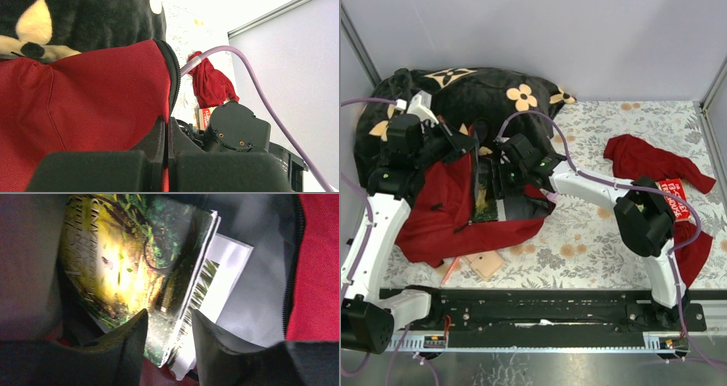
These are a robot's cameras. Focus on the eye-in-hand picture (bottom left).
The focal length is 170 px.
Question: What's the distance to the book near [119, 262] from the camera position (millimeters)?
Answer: around 167mm

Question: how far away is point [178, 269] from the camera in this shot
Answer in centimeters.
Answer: around 14.3cm

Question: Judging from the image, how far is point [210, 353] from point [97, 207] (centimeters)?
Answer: around 15.7cm

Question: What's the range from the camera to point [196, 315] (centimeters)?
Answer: around 13.0cm

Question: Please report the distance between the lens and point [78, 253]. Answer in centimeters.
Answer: around 18.8cm

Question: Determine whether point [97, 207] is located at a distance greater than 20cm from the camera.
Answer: no

